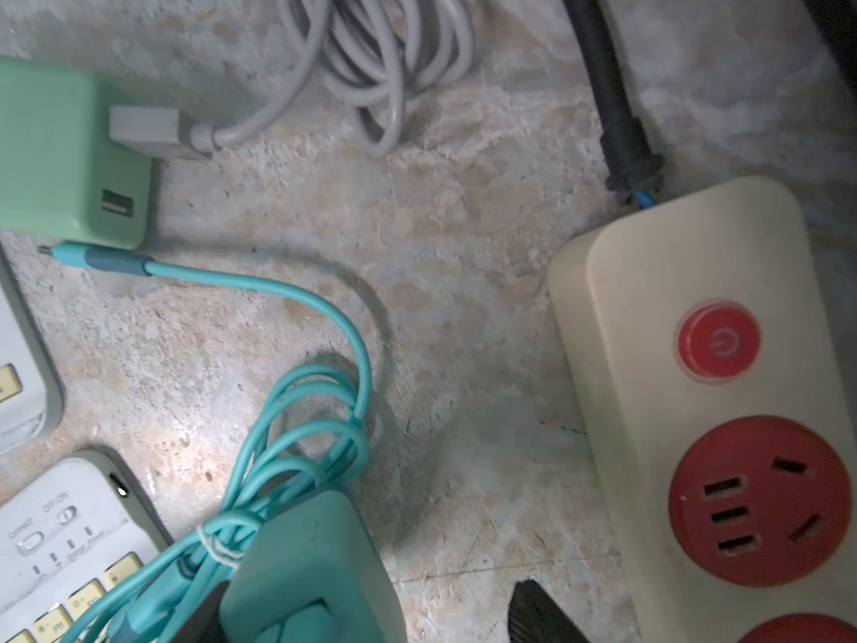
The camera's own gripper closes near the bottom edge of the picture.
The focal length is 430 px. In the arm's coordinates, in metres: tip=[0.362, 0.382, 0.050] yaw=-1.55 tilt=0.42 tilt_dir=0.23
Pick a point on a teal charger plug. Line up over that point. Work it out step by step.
Teal charger plug: pixel (311, 613)
Going straight down, the gripper lands at: (369, 608)
Gap right in the picture: about -0.008 m
Gap up in the picture: about 0.010 m
Picture right, in the arm's axes = (cos(yaw), sin(yaw)) = (cos(-1.55), sin(-1.55)) = (0.021, -1.000)
Picture up, in the arm's axes = (-sin(yaw), cos(yaw)) = (1.000, 0.021)
Move = gap right * picture right + gap up * picture up = -0.008 * (0.021, -1.000) + 0.010 * (1.000, 0.021) = (0.010, 0.008) m
Target = tip + move = (0.362, 0.382) + (0.010, 0.008) = (0.372, 0.390) m
Length of the move = sqrt(0.010^2 + 0.008^2) = 0.013 m
Lined up already (within 0.02 m)? 0.013 < 0.02, so yes
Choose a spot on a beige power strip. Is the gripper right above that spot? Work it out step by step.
Beige power strip: pixel (685, 291)
Going straight down, the gripper lands at: (369, 608)
Gap right in the picture: about 0.069 m
Gap up in the picture: about 0.066 m
Picture right, in the arm's axes = (cos(yaw), sin(yaw)) = (cos(-1.55), sin(-1.55)) = (0.021, -1.000)
Picture up, in the arm's axes = (-sin(yaw), cos(yaw)) = (1.000, 0.021)
Move = gap right * picture right + gap up * picture up = 0.069 * (0.021, -1.000) + 0.066 * (1.000, 0.021) = (0.067, -0.068) m
Target = tip + move = (0.362, 0.382) + (0.067, -0.068) = (0.429, 0.314) m
Length of the move = sqrt(0.067^2 + (-0.068)^2) = 0.095 m
Lined up (within 0.02 m)? 0.095 >= 0.02, so no
